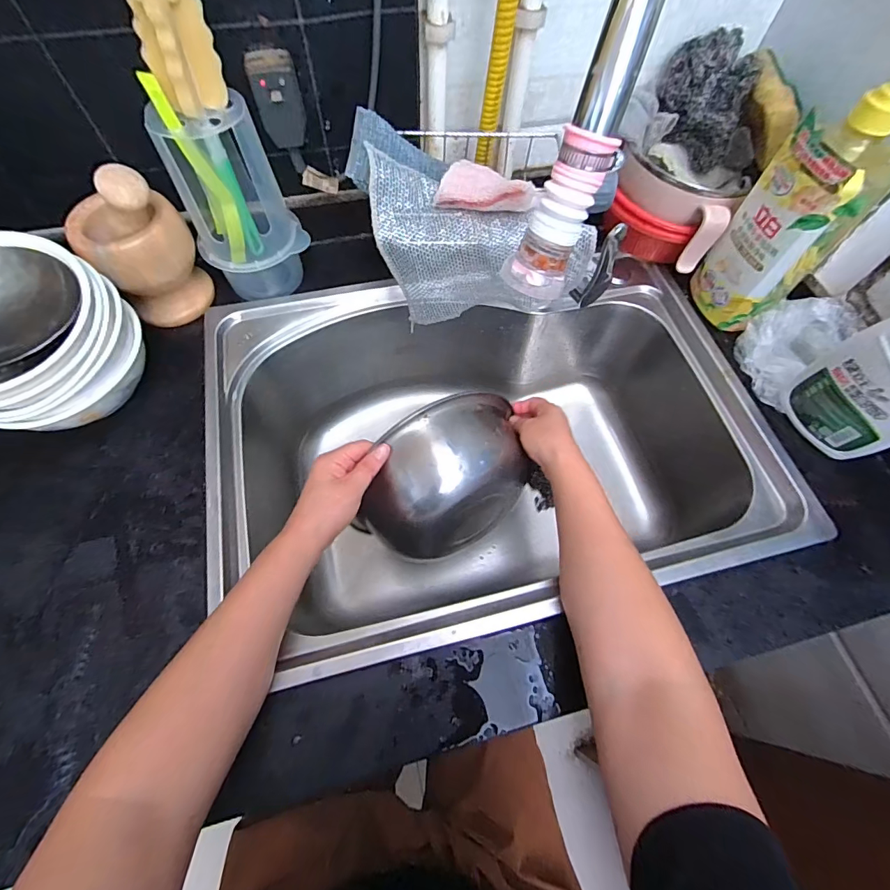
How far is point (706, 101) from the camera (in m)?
0.452
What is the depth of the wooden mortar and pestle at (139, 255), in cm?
44.2
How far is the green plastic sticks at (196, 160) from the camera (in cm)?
40.6
